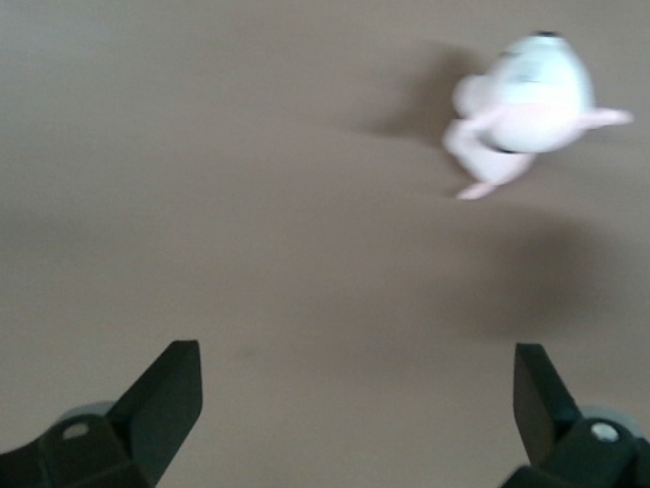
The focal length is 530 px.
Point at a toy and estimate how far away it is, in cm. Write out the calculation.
Position in the image: (521, 111)
Edges: (496, 61), (542, 152)
Size in the image = sqrt((542 - 496)^2 + (152 - 61)^2) = 102 px
Actual size: about 9.8 cm
Depth = focal length * actual size / size in the image = 530 * 9.8 / 102 = 50.9 cm
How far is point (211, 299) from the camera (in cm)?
58.9
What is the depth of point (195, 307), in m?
0.586
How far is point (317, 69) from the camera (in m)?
0.587
